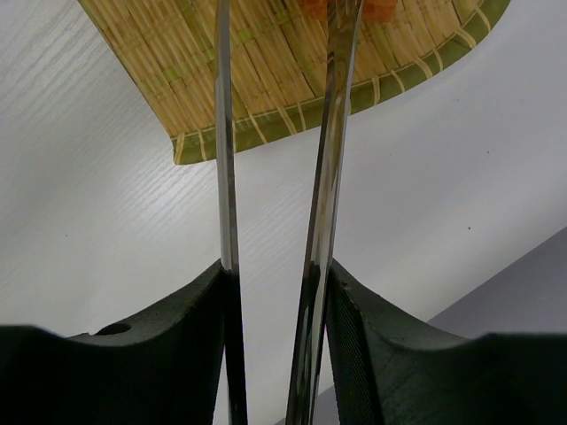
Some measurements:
- Is the yellow woven tray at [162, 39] less than 0.05 metres from where the fingers end? Answer yes or no.
- no
